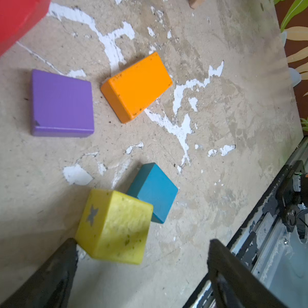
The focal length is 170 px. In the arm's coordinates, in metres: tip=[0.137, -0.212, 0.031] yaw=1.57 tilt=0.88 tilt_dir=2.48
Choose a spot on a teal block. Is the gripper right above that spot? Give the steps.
Teal block: at (153, 191)
Where the gripper would land: (141, 251)
Gap right in the picture ≈ 0.019 m
Gap up in the picture ≈ 0.029 m
Picture right, in the arm's axes = (cos(yaw), sin(yaw)) = (cos(1.57), sin(1.57)) = (0.001, 1.000)
Picture up, in the arm's axes = (-sin(yaw), cos(yaw)) = (-1.000, 0.001)
Move = gap right × picture right + gap up × picture up = 0.019 × (0.001, 1.000) + 0.029 × (-1.000, 0.001) = (-0.029, 0.019) m
Target = tip + move = (0.137, -0.212) + (-0.029, 0.019) = (0.108, -0.193) m
Length of the move = √((-0.029)² + 0.019²) = 0.035 m
Lined up (within 0.02 m)? 0.035 ≥ 0.02, so no
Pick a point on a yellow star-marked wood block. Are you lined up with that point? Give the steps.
Yellow star-marked wood block: at (114, 226)
Where the gripper would land: (141, 251)
Gap right in the picture ≈ -0.017 m
Gap up in the picture ≈ 0.014 m
Picture right, in the arm's axes = (cos(yaw), sin(yaw)) = (cos(1.57), sin(1.57)) = (0.001, 1.000)
Picture up, in the arm's axes = (-sin(yaw), cos(yaw)) = (-1.000, 0.001)
Move = gap right × picture right + gap up × picture up = -0.017 × (0.001, 1.000) + 0.014 × (-1.000, 0.001) = (-0.014, -0.017) m
Target = tip + move = (0.137, -0.212) + (-0.014, -0.017) = (0.123, -0.229) m
Length of the move = √((-0.014)² + (-0.017)²) = 0.022 m
Lined up (within 0.02 m)? 0.022 ≥ 0.02, so no
